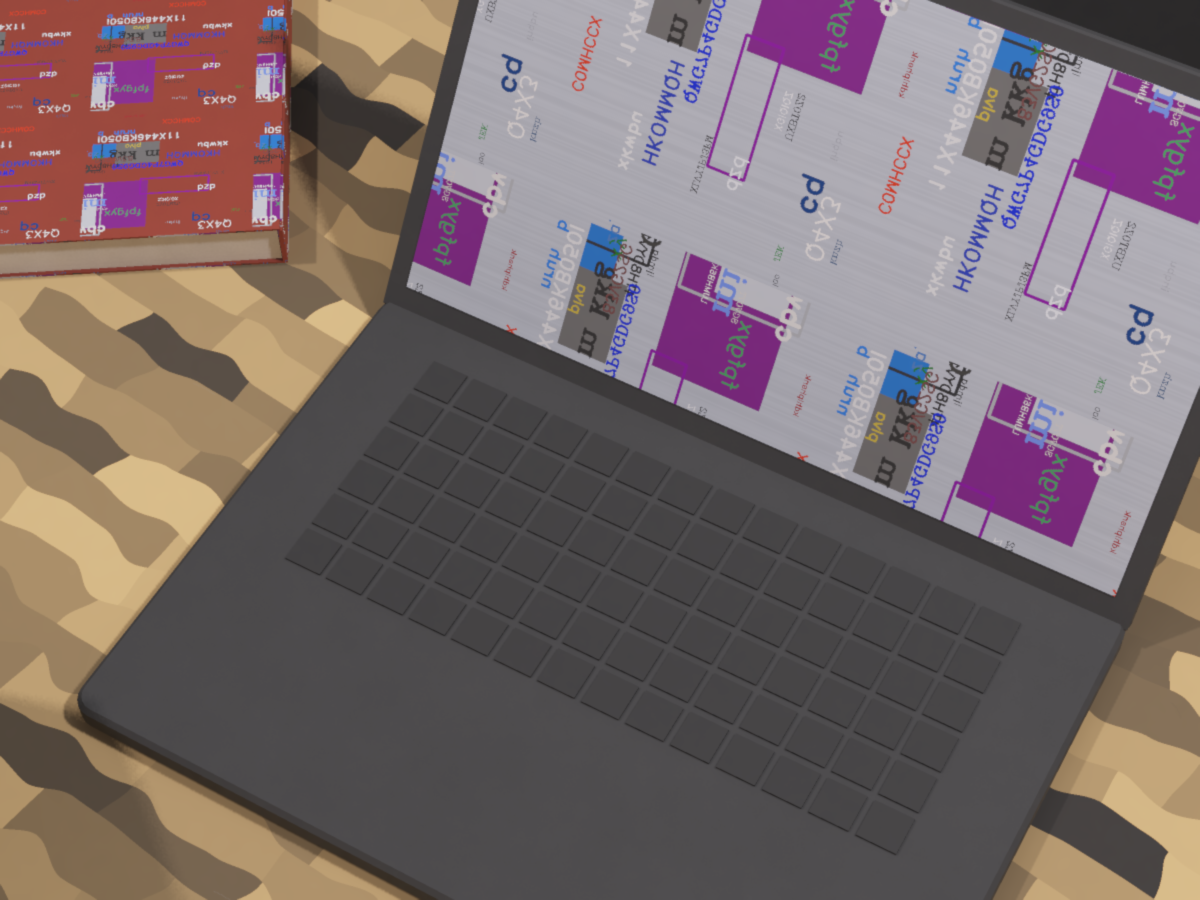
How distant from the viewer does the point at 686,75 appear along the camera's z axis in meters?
0.942

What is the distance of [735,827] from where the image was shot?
0.881m

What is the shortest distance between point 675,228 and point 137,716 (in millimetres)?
281

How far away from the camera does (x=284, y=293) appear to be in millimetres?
1046

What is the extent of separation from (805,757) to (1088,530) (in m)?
0.140

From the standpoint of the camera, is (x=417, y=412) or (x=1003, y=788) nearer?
(x=1003, y=788)

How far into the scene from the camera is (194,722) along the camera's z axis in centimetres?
90.9

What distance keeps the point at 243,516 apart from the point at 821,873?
0.270 m

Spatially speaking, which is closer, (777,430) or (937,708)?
(937,708)

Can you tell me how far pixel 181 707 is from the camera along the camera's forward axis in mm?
913

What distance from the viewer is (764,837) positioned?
878 mm

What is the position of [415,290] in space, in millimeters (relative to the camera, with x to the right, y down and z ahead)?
(-77, -67, 1019)

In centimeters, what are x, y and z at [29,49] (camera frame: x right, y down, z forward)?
(-25.8, -18.1, 110.2)

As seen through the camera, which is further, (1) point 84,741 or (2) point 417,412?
(2) point 417,412

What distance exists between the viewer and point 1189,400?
2.932 ft

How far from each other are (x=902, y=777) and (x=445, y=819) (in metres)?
0.168

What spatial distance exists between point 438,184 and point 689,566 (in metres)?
0.193

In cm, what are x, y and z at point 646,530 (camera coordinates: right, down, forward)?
(1.8, 3.2, 95.6)

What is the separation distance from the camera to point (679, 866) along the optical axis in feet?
2.861

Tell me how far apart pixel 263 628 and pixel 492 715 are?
0.097 meters

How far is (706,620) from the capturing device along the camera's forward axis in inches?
36.70
